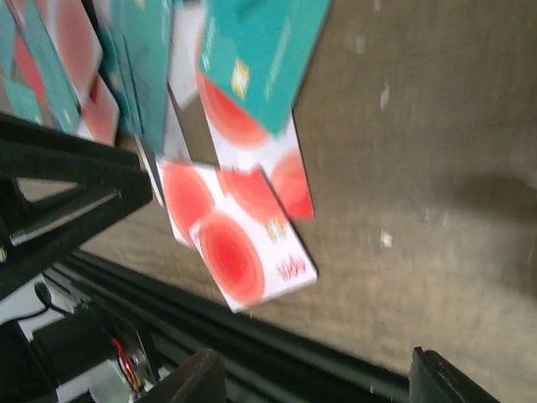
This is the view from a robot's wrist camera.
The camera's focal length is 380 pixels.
- In 'the teal card near (260, 41) is ___ the camera than the red circle near (229, 254)', which phrase, closer to or farther from, would make the sentence right?
- closer to
- Trimming the image from the bottom edge upward, which of the teal card near (260, 41) or the red circle near (229, 254) stays visible longer?
- the teal card
- Suppose a grasp at the current spot misses the red circle near (229, 254). Seen from the camera, which side of the red circle near (229, 254) did the empty grasp land on, right or left?
- right
